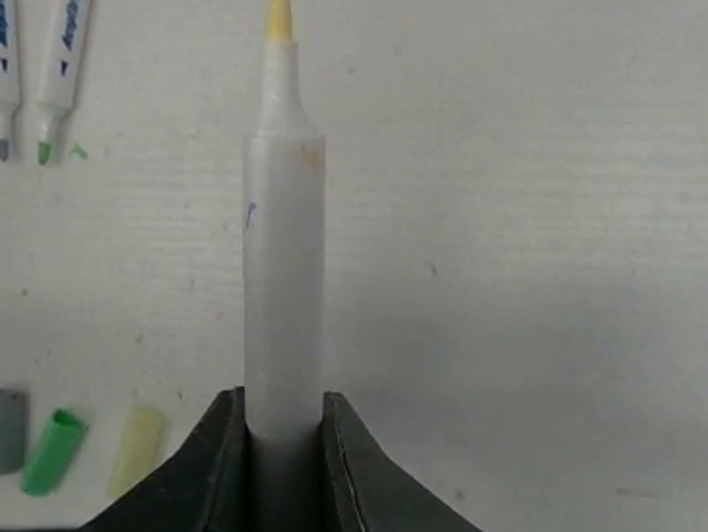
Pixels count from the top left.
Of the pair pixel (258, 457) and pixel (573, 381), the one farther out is pixel (573, 381).
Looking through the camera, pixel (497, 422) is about 22 centimeters away.
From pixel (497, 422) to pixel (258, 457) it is 12 centimeters.
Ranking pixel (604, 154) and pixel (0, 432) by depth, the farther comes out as pixel (0, 432).
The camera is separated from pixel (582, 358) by 22 centimeters.
